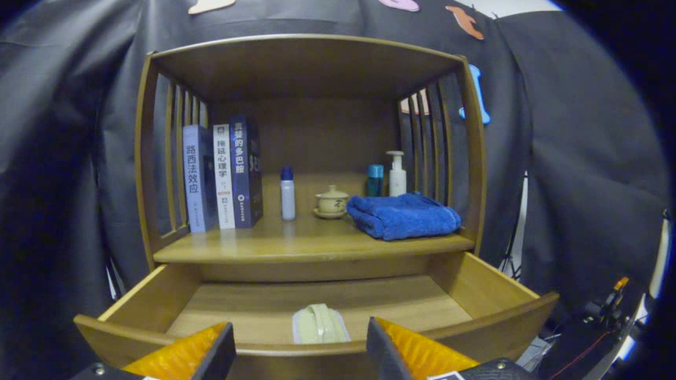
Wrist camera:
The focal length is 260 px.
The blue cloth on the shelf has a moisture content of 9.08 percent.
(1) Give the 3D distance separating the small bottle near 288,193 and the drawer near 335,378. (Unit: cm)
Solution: 47.4
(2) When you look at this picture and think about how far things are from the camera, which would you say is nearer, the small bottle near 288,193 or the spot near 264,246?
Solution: spot near 264,246
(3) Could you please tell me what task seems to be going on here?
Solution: Opening or closing a drawer, or handling the item in it
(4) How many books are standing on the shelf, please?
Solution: Three books
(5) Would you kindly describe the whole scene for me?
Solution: A wooden shelf unit with slatted sides stands in front of dark draped fabric, holding upright books, a few bottles, a small lidded vessel and a folded blue cloth. Below the shelf is an open drawer with a pale item inside. Two gripper fingers with orange pads reach in from the bottom of the view.
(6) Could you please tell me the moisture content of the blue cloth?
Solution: The moisture content of the blue cloth is 9.08 percent.
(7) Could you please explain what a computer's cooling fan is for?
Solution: It moves air through the computer to carry heat away from its parts so they don't overheat.
